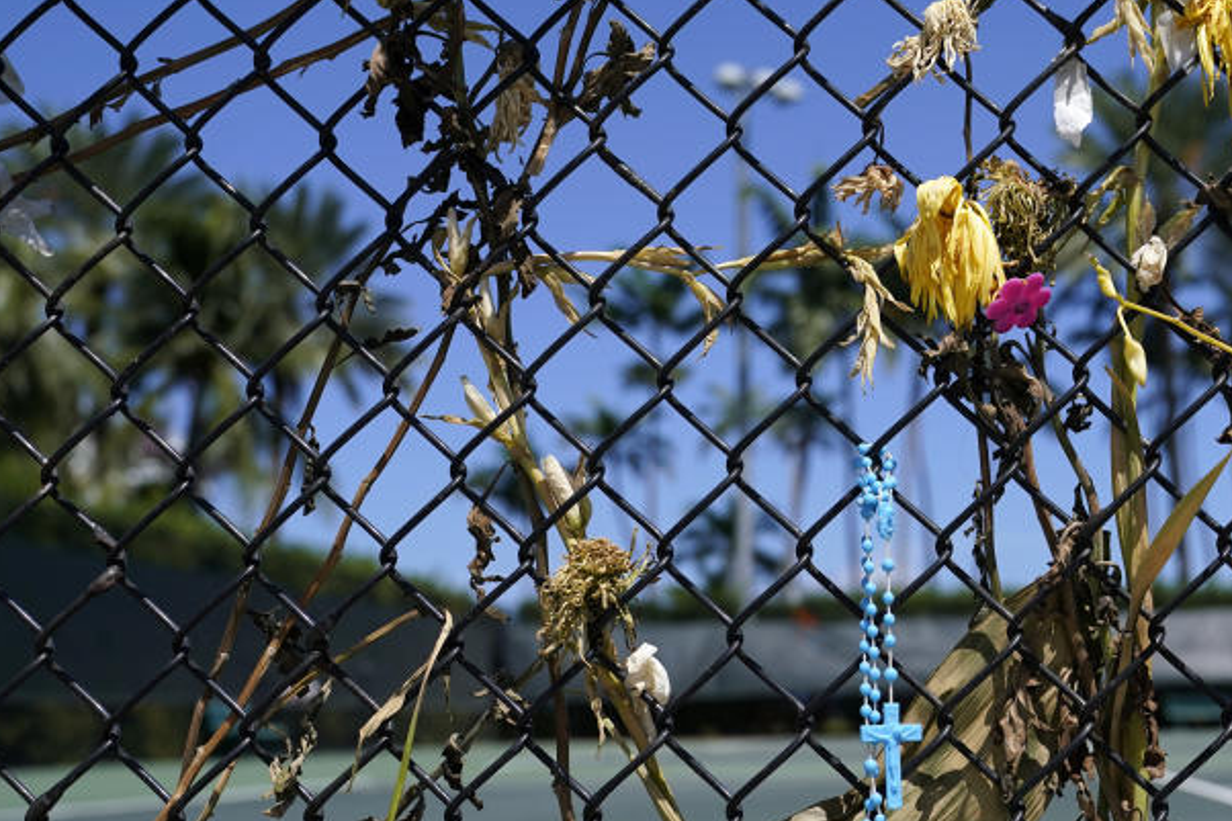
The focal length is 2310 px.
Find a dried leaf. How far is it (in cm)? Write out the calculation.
Position in the image: (1167, 541)
Endpoints: (1124, 627), (1226, 455)
Apparent size = √((1226 - 1124)² + (627 - 455)²) = 200 px
Real size ≈ 10.4 cm
Depth = focal length × real size / apparent size = 2310 × 10.4 / 200 = 120.1 cm
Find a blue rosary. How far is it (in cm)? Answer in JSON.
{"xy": [881, 674], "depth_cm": 119.5}
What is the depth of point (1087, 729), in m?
1.235
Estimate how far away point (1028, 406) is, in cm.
123.8
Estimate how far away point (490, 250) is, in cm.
126.9
